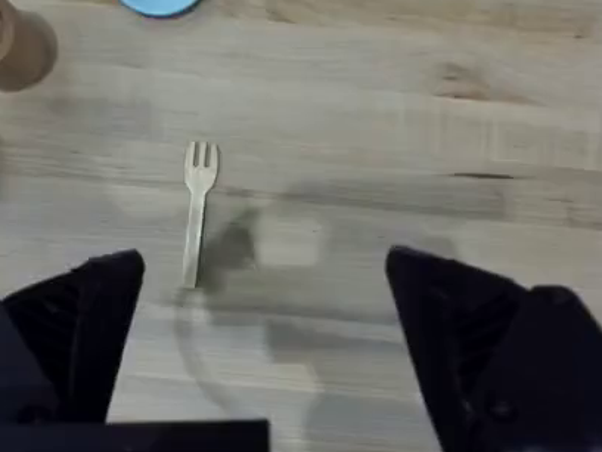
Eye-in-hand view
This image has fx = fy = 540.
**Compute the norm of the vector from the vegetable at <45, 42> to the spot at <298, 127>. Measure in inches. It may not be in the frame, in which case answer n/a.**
n/a

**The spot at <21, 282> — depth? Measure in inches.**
15.7 inches

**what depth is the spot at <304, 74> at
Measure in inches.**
16.3 inches

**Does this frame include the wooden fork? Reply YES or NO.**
YES

